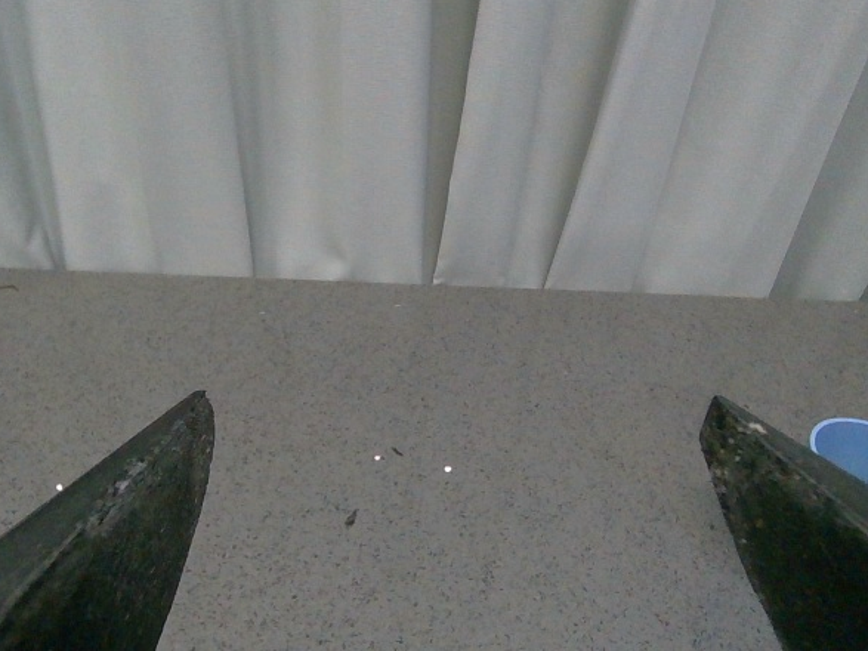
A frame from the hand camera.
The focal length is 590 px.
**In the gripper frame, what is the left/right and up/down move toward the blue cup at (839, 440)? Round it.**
Right: 11 inches, down: 8 inches

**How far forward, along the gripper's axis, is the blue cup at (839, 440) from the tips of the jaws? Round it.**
Roughly 8 inches

